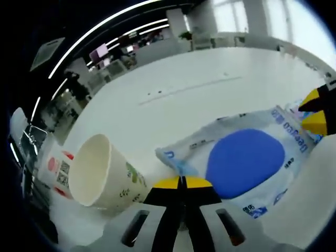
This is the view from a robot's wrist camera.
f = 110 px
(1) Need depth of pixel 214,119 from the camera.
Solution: 178 mm.
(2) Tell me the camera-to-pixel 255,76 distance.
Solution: 249 mm.
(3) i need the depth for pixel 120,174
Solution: 74 mm.
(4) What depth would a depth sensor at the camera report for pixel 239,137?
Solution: 126 mm.
